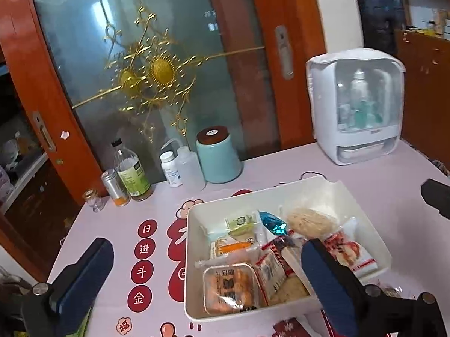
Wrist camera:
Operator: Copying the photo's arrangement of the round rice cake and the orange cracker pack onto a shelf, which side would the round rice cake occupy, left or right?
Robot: right
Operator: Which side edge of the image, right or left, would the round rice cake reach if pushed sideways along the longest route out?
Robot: left
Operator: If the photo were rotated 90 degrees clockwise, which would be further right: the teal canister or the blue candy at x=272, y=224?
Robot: the teal canister
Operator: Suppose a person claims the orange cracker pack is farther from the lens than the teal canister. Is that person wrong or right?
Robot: wrong
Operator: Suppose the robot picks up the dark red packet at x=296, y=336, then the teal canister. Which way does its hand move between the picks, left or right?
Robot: left
